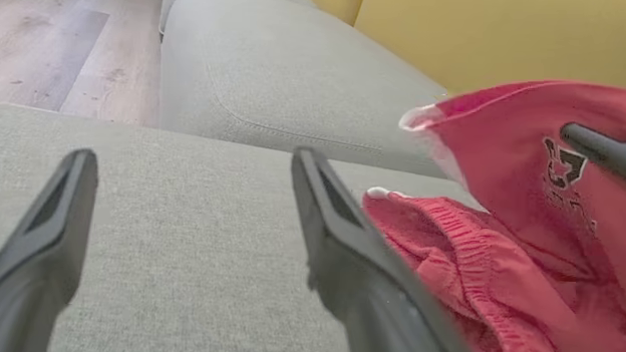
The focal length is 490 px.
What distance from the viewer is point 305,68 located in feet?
2.675

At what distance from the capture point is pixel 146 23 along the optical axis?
2186 mm

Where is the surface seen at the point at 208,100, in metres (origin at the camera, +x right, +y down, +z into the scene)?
(-0.147, -0.107, 0.685)

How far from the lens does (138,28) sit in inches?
80.62

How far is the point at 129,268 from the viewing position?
0.834 feet

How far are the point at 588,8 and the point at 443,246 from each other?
777 millimetres

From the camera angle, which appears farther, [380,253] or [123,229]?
[123,229]

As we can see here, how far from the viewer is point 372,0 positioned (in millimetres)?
1635

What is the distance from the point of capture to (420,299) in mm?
75

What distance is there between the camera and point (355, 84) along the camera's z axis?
81.3cm

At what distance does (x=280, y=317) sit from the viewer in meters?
0.267

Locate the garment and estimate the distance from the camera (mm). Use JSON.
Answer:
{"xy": [513, 304], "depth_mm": 281}

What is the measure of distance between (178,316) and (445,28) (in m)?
1.153

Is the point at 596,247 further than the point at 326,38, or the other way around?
the point at 326,38

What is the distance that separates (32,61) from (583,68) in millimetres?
1382

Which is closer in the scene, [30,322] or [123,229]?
[30,322]

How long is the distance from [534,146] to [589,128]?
0.99 inches

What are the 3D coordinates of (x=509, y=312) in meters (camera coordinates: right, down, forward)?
(0.094, 0.067, 0.280)
